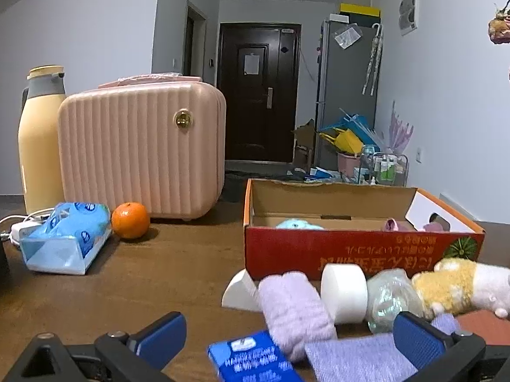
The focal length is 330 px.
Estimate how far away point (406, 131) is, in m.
2.072
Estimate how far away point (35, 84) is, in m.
0.449
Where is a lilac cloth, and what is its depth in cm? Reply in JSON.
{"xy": [358, 364], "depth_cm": 22.3}
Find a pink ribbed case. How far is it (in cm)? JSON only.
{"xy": [140, 149], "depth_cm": 48.0}
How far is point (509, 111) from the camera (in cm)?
94.3
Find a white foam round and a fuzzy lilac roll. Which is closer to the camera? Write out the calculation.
White foam round: pixel (343, 299), depth ~ 29.1 cm
Fuzzy lilac roll: pixel (295, 316), depth ~ 26.1 cm
Compare the depths: 26.1 < 29.1
Answer: fuzzy lilac roll
